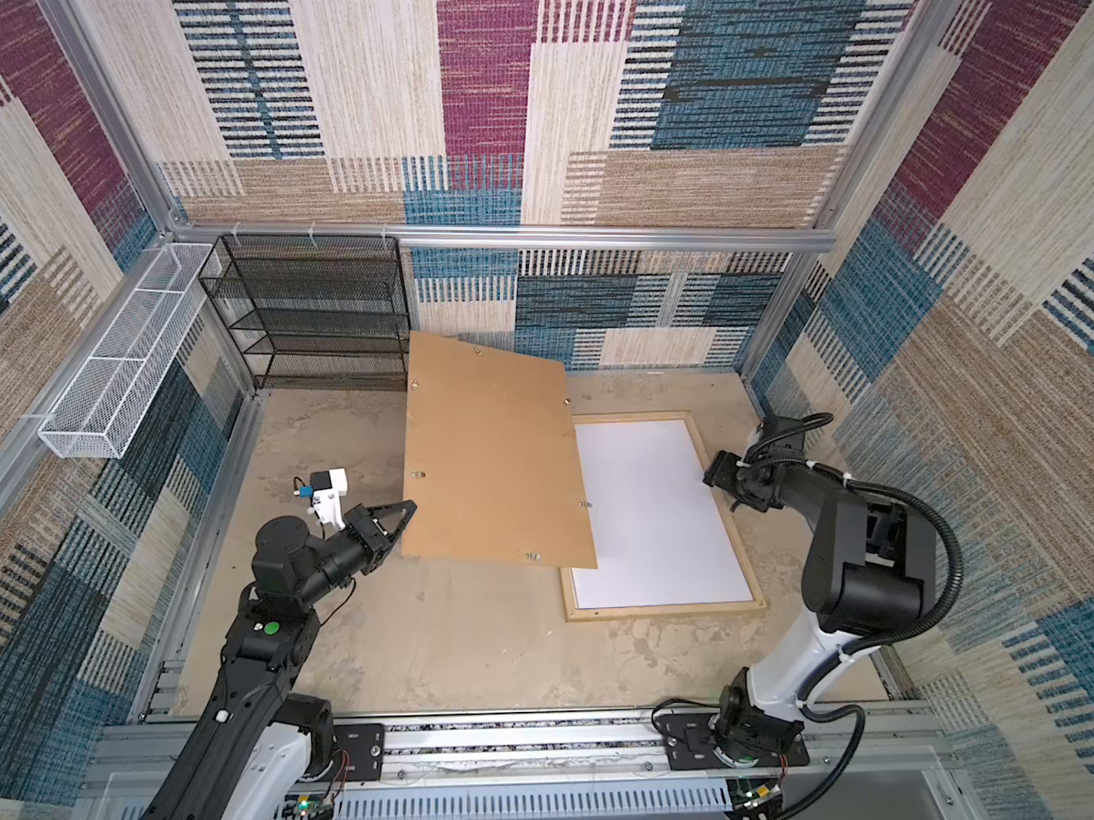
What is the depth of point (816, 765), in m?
0.75
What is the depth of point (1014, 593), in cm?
64.8
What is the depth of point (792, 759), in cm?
73.9
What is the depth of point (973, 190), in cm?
68.8
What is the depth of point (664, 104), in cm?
81.7
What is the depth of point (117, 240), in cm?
82.6
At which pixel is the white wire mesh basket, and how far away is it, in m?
(100, 408), 0.720 m
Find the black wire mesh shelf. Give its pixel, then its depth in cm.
(282, 294), 108.3 cm
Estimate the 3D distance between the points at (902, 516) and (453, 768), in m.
0.65
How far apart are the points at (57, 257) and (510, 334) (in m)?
0.81
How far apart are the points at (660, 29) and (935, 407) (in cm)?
67.5
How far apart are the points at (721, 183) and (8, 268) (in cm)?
107.4
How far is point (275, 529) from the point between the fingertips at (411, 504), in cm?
20.5
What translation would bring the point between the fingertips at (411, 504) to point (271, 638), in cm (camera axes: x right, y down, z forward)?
-12.8, 11.7, -18.0
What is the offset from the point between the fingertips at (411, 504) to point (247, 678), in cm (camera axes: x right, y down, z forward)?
-13.8, 14.3, -21.4
